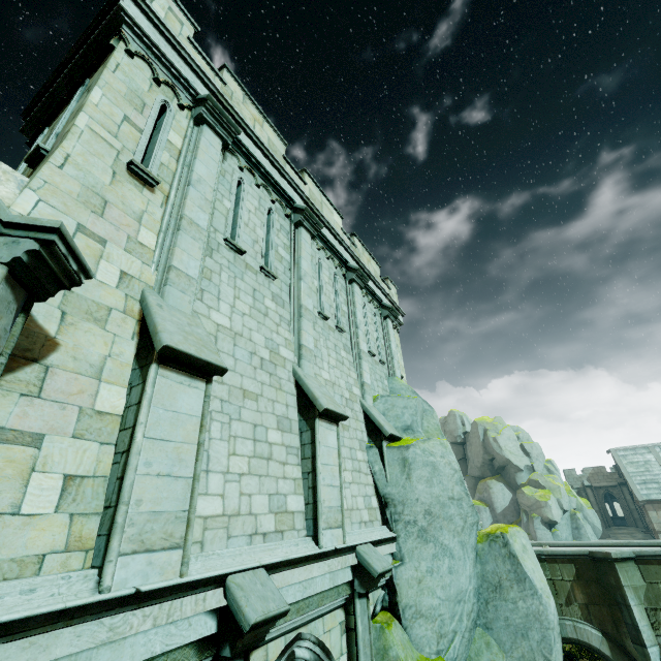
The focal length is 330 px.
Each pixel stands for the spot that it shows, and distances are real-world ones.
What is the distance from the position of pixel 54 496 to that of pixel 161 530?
1.02m

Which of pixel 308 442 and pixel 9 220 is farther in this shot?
pixel 308 442

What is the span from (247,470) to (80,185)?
15.1ft

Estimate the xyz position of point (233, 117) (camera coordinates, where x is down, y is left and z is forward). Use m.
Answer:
(-5.12, 2.32, 7.94)

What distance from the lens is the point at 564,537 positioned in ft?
124

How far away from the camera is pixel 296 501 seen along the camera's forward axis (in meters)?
5.73

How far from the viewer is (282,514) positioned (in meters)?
5.31

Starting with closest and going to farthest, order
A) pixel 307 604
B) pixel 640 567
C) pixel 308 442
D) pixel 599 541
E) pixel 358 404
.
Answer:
pixel 307 604 < pixel 308 442 < pixel 358 404 < pixel 640 567 < pixel 599 541

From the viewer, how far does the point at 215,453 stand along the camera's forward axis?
4.65 meters

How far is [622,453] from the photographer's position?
136ft

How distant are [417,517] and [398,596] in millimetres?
1621

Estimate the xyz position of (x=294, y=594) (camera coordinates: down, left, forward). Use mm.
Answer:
(3833, 518, 4801)

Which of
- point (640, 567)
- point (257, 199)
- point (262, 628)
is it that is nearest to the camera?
point (262, 628)

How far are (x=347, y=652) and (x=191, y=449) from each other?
493 cm

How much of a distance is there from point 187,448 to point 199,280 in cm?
292

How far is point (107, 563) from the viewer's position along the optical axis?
2.90 m

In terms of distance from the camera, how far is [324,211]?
38.1 ft

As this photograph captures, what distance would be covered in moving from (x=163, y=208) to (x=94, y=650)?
5.60 meters

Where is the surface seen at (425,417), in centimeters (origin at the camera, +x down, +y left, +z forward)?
(311, -337, 1178)

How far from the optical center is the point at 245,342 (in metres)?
6.12

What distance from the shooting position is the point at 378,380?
1166 cm

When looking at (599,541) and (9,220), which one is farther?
(599,541)
